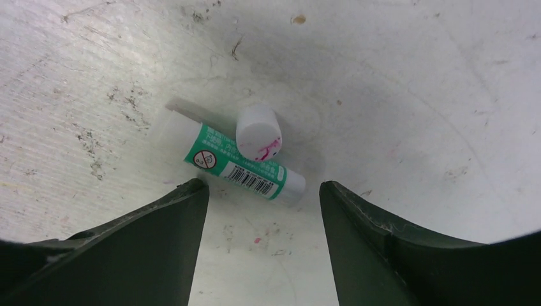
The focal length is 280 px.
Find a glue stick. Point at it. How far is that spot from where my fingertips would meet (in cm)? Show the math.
Where the fingertips would meet: at (262, 186), depth ≈ 14.9 cm
Glue stick: at (207, 149), depth ≈ 12.1 cm
Ahead = object depth - fingertip depth = 12.1 - 14.9 = -2.8 cm
Right of the fingertips ≈ -2.4 cm
Down from the fingertips ≈ -2.0 cm
Straight-line distance = sqrt(ahead^2 + right^2 + down^2) = sqrt((-2.8)^2 + (-2.4)^2 + (-2.0)^2) = 4.2 cm
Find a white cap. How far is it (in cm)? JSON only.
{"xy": [258, 127], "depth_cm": 11.6}
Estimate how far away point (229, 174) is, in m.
0.13
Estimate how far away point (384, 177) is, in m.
0.16
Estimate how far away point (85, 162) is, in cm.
13.9
